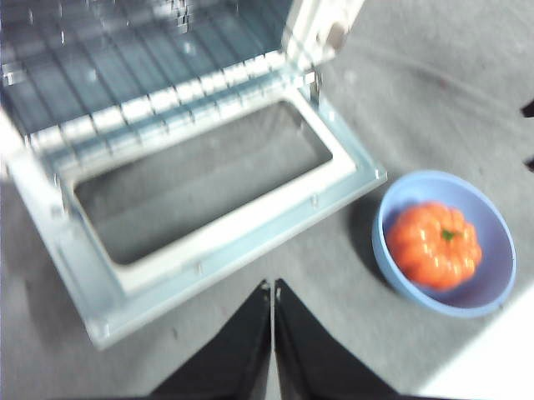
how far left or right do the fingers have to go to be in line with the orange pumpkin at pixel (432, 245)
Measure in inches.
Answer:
right 5.5 inches
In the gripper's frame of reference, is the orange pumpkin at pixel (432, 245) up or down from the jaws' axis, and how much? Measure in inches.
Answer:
down 3.3 inches
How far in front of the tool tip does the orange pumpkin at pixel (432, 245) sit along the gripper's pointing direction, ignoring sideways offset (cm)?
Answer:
19.6 centimetres
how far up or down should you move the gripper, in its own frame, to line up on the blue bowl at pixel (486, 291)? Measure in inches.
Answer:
down 5.0 inches
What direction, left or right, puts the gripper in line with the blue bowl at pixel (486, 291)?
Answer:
right
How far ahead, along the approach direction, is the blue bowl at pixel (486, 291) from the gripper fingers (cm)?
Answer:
19.0 centimetres
